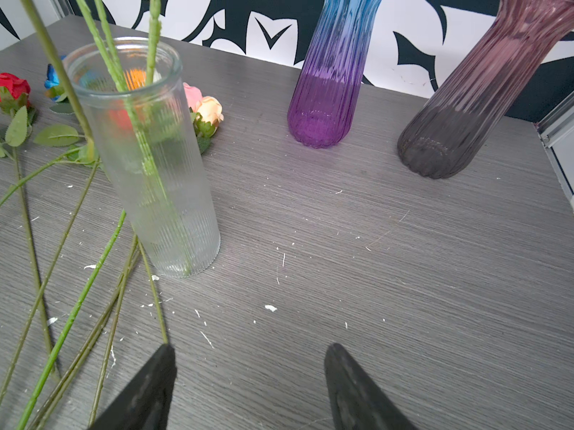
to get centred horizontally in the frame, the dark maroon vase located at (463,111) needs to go left.
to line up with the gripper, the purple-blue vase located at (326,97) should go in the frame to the left.
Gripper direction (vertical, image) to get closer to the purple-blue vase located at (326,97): up.
